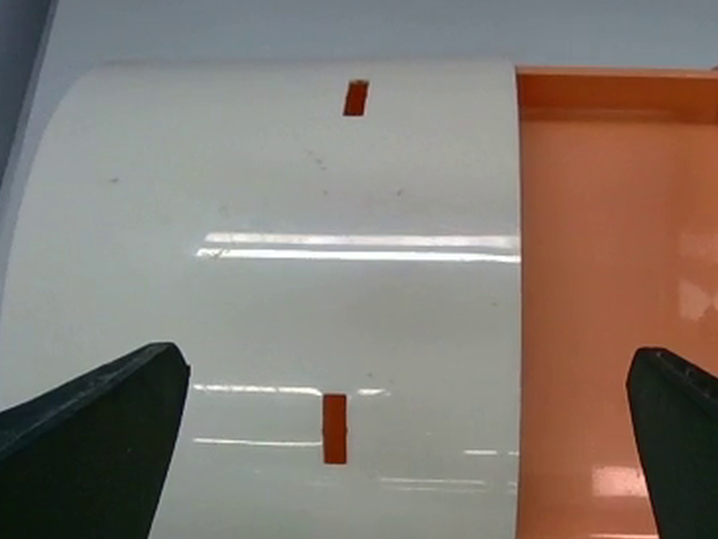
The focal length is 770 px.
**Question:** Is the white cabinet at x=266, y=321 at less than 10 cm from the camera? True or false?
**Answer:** false

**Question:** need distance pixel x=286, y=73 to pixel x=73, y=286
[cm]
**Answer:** 10.4 cm

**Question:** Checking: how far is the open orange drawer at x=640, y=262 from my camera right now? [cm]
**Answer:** 30.3 cm

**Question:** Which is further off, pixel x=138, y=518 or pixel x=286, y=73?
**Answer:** pixel x=286, y=73

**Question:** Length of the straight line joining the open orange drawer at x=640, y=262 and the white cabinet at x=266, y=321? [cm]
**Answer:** 15.8 cm

